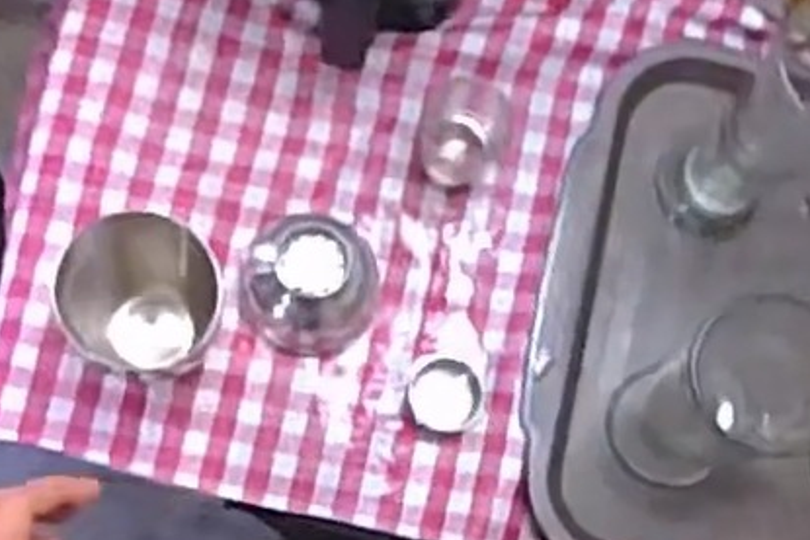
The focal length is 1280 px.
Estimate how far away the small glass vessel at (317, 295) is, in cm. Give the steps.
Edges: (308, 215), (308, 356)
Physical size ≈ 7.4 cm
Apparent size = 356 - 215 = 141 px
Distance = focal length × physical size / apparent size = 1280 × 7.4 / 141 = 67.2 cm
